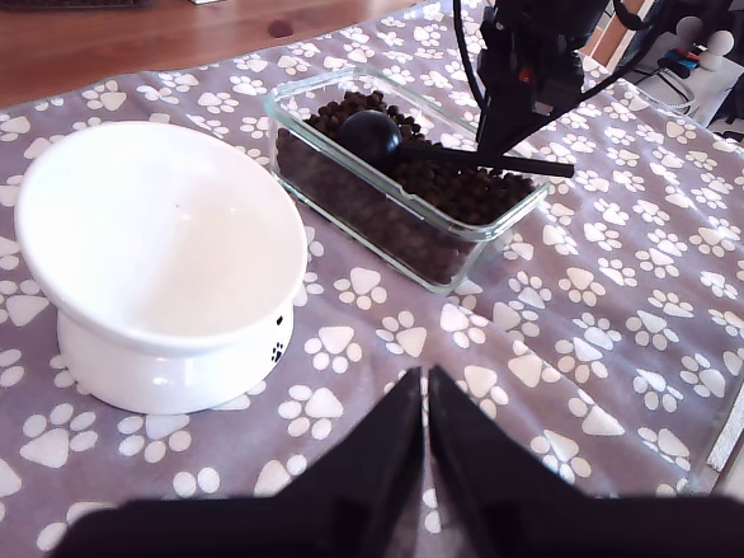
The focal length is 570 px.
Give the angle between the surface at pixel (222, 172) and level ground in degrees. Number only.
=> 52
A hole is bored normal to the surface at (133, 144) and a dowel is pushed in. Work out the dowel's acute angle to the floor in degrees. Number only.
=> 33
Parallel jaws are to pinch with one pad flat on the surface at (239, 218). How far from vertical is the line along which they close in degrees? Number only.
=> 39
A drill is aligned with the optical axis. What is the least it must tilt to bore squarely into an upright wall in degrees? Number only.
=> 45
